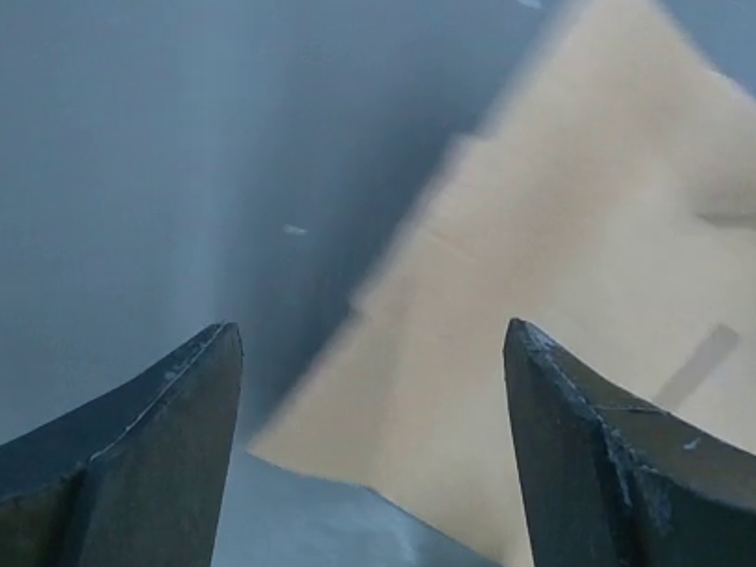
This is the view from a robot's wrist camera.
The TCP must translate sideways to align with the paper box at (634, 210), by 8.2 cm to the right.
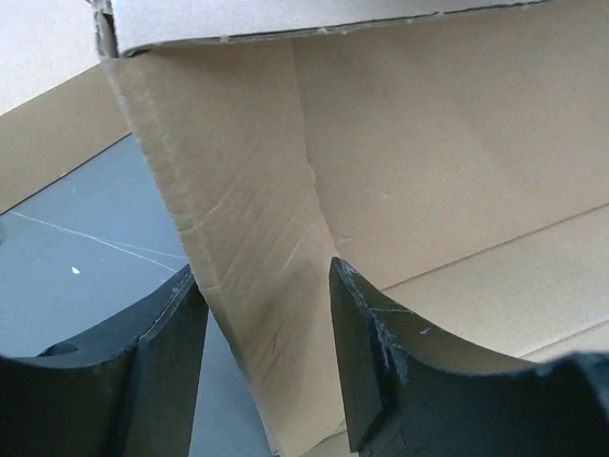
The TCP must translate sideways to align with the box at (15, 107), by 16.3 cm to the left.
